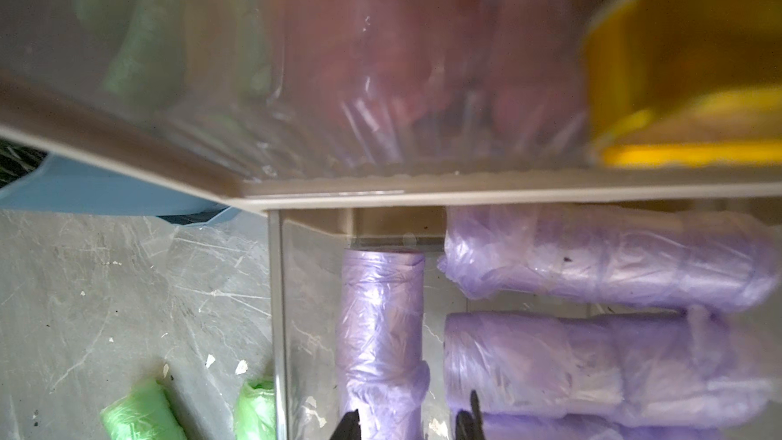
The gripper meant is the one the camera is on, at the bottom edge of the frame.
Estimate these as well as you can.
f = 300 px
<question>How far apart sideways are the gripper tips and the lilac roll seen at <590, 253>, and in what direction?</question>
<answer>65 mm right</answer>
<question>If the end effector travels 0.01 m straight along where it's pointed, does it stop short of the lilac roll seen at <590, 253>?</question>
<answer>yes</answer>
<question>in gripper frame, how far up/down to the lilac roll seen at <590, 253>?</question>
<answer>43 mm up</answer>
